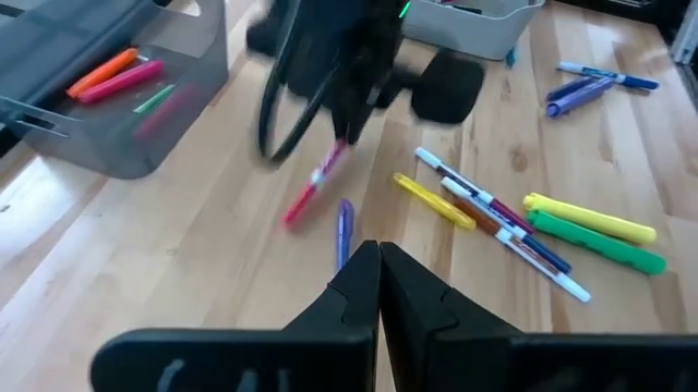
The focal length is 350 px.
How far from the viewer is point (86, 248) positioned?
27.5 centimetres

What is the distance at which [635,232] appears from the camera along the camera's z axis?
329 mm

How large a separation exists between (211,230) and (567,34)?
0.59 metres

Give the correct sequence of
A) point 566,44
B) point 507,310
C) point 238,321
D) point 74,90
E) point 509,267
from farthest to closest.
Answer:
1. point 566,44
2. point 74,90
3. point 509,267
4. point 507,310
5. point 238,321

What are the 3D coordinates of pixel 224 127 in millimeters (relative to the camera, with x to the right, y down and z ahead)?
(-130, -73, 359)

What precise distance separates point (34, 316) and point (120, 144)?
135mm

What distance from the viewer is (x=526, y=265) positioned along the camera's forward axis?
0.31m

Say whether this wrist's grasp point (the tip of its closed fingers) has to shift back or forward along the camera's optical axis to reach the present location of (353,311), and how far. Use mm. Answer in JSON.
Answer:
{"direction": "back", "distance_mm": 46}

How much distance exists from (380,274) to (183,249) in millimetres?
248

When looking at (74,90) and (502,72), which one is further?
(502,72)

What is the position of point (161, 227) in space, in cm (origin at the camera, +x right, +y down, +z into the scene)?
(-15.8, 2.3, 29.3)

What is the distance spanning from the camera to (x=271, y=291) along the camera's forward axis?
0.899 ft

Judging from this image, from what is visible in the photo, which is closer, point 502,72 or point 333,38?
point 333,38

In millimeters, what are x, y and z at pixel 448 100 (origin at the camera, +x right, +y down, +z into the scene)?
(68, -69, 247)

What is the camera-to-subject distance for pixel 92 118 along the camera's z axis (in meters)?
0.34

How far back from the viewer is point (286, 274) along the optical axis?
0.28 meters

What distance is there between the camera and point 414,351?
6.9cm

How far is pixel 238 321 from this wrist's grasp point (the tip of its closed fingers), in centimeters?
19.0

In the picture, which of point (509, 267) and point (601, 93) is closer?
point (509, 267)

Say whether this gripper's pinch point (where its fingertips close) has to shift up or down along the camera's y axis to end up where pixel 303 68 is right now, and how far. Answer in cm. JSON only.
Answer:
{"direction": "up", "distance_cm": 10.3}

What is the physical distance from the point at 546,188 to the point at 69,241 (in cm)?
43.8

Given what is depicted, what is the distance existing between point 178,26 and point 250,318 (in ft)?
1.10

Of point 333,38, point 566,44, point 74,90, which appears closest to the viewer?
point 333,38

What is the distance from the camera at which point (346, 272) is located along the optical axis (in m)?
0.08

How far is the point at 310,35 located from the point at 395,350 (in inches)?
7.75

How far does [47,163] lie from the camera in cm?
31.2

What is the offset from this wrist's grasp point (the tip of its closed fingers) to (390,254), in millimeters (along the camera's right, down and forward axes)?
(0, -4, -14)
